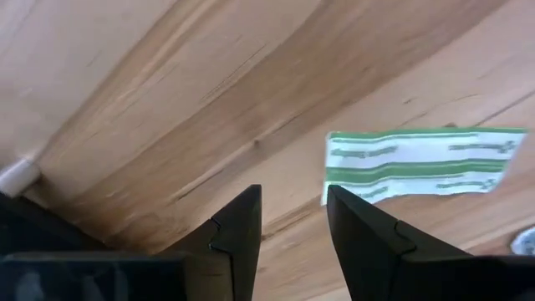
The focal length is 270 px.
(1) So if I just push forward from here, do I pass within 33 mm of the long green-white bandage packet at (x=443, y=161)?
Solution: nope
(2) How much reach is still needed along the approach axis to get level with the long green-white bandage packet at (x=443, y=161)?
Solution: 19 mm
